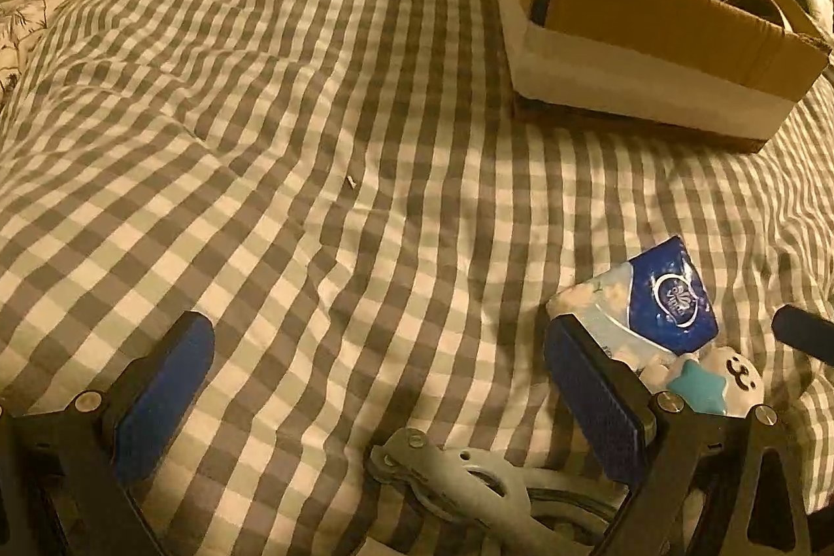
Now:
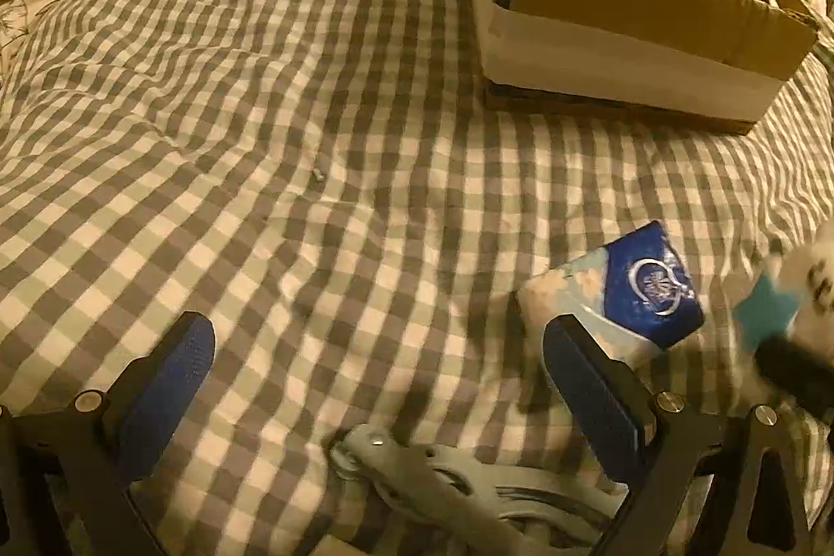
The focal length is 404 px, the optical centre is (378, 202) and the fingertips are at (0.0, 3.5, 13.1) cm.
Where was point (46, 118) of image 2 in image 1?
[72, 114]
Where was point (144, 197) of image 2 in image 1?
[182, 199]
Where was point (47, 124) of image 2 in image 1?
[73, 120]
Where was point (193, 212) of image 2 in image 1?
[232, 216]
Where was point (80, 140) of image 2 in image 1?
[110, 139]
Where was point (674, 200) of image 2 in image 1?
[691, 215]
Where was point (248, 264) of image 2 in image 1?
[288, 269]
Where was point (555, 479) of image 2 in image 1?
[582, 481]
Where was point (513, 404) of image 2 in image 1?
[541, 408]
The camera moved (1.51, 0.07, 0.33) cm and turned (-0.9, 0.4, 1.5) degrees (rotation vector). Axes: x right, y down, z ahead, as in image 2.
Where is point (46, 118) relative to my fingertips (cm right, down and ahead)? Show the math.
Same point in image 1: (72, 114)
Lens distortion: too large to triangulate
Estimated depth ~ 15.9 cm
Right of the camera ~ -17.9 cm
Down from the camera ~ -4.6 cm
From the fingertips = (right, down, depth) - fingertips = (-17.9, -4.6, 15.9) - (0.0, 3.5, 13.1) = (-17.9, -8.1, 2.8) cm
Would closing now pinch that exact spot? no
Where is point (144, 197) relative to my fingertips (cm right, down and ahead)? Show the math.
Same point in image 1: (182, 199)
Lens distortion: too large to triangulate
Estimated depth ~ 13.8 cm
Right of the camera ~ -9.1 cm
Down from the camera ~ -0.2 cm
From the fingertips = (right, down, depth) - fingertips = (-9.1, -0.2, 13.8) - (0.0, 3.5, 13.1) = (-9.1, -3.7, 0.7) cm
Would closing now pinch that exact spot? no
